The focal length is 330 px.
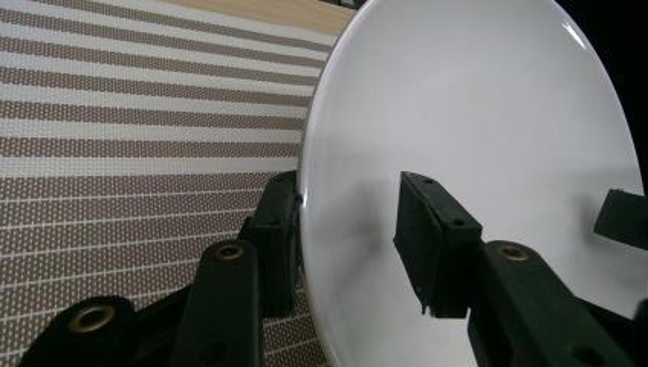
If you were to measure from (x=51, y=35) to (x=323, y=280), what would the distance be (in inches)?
8.75

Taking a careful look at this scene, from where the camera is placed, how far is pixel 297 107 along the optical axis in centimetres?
25.2

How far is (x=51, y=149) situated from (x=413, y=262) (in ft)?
0.60

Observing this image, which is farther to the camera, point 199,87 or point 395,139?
point 199,87

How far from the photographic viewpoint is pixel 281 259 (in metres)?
0.07

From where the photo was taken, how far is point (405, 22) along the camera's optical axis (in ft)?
0.40

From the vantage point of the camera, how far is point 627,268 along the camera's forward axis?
6.62 inches

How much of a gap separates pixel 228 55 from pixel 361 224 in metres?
0.20

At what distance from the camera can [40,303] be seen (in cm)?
13.5

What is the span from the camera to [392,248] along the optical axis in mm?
103

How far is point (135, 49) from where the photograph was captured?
21.5cm

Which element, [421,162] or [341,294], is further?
[421,162]

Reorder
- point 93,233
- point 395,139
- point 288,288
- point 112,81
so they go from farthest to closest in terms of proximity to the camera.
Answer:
point 112,81 → point 93,233 → point 395,139 → point 288,288

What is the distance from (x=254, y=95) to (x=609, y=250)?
231 mm

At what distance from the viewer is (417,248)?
0.283ft

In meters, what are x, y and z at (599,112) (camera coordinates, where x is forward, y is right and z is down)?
(0.173, 0.145, -0.038)

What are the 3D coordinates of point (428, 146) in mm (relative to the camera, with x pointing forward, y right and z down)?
(136, 43, -15)

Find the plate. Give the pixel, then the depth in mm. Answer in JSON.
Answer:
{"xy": [489, 153], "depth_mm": 158}
